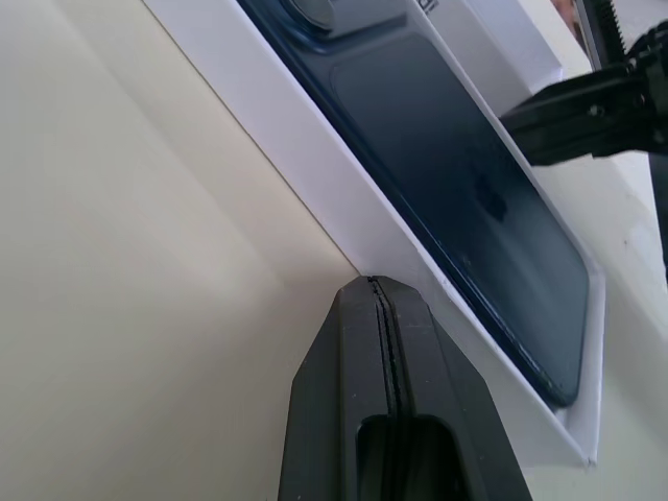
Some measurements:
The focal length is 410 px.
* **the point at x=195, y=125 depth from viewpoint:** 9.5 cm
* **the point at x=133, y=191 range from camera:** 8.3 cm
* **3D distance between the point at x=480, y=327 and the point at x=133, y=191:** 7.9 cm
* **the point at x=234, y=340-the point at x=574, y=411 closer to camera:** the point at x=234, y=340
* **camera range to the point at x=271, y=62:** 8.7 cm
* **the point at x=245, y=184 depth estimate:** 9.9 cm
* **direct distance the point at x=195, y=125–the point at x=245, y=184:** 1.8 cm
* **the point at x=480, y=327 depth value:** 9.0 cm
